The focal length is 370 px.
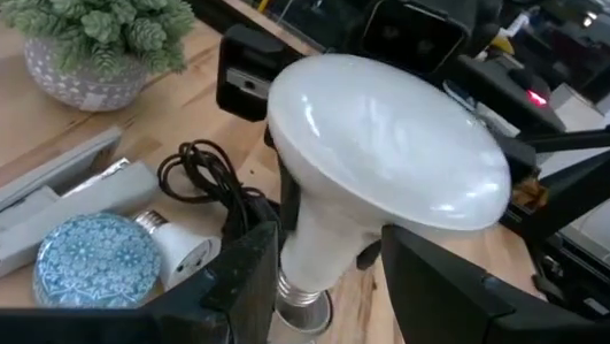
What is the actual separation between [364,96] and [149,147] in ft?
0.782

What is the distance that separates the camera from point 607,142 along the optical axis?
51.1 cm

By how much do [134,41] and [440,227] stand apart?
24.2 centimetres

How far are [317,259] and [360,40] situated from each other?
116mm

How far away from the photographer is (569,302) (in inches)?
25.35

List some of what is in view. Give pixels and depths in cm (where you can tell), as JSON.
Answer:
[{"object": "grey stapler", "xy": [36, 198], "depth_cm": 20.8}, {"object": "black cord", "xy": [207, 176]}, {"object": "blue-patterned bulb", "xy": [103, 259], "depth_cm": 19.3}]

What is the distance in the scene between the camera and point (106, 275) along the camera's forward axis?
0.615ft

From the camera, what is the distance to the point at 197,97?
409mm

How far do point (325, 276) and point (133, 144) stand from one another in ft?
0.721

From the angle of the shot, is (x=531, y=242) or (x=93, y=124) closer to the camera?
(x=93, y=124)

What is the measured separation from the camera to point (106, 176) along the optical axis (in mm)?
244

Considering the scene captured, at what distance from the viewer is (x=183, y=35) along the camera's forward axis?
0.298 m

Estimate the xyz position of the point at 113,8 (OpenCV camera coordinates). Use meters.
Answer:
(-0.132, -0.112, 0.248)

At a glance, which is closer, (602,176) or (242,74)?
(242,74)

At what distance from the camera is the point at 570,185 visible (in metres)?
0.567

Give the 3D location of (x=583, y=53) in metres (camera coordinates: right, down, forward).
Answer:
(2.203, -0.940, 3.053)

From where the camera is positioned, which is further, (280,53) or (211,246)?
(211,246)

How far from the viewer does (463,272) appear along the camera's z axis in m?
0.074
